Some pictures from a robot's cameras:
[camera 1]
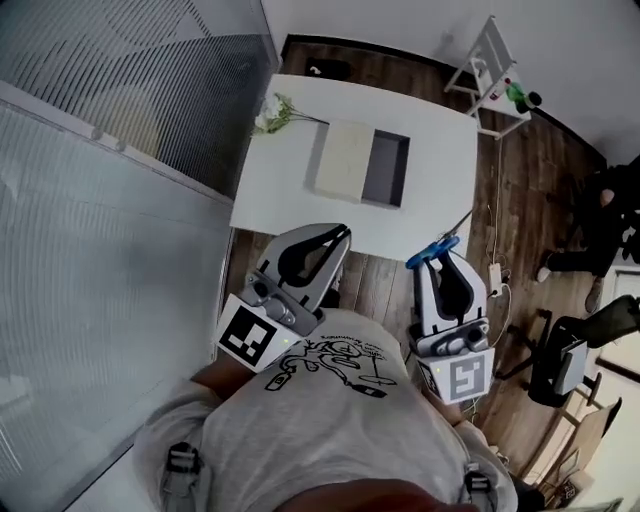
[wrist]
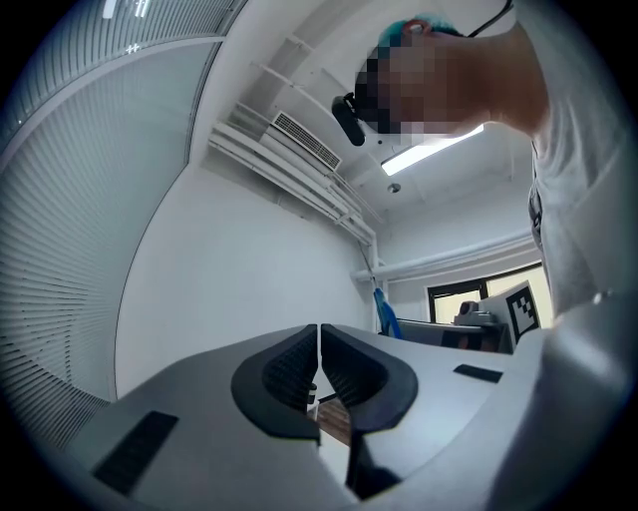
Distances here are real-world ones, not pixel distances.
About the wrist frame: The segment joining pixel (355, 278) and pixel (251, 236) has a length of 1.81 meters.
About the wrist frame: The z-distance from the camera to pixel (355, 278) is 2.56 meters.
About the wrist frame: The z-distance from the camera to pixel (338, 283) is 2.26 meters.
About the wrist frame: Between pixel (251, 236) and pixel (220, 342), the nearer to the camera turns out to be pixel (220, 342).
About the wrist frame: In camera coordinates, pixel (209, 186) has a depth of 1.34 meters.
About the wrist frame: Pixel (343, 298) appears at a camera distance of 2.25 meters.
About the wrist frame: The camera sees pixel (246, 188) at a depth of 1.64 meters.
